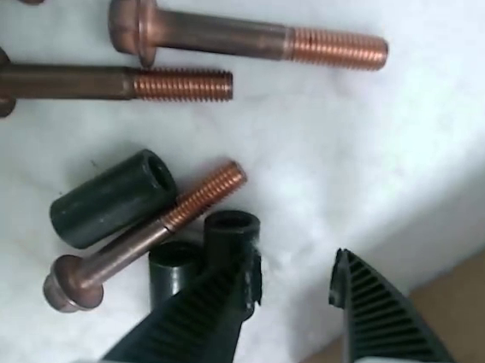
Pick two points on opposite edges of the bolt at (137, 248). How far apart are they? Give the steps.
Physical span ≈ 6.2 cm
Edges: (46, 300), (220, 201)
Span in pixels = √((220 − 46)² + (300 − 201)²) = 200 px
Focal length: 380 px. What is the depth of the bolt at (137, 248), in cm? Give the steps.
Distance = focal length × physical span / span in pixels = 380 × 6.2 / 200 = 11.8 cm
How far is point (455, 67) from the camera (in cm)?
11.4
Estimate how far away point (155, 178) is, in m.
0.109
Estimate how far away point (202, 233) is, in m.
0.129
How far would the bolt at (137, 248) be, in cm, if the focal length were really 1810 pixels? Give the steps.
Distance = focal length × physical span / span in pixels = 1810 × 6.2 / 200 = 56.1 cm
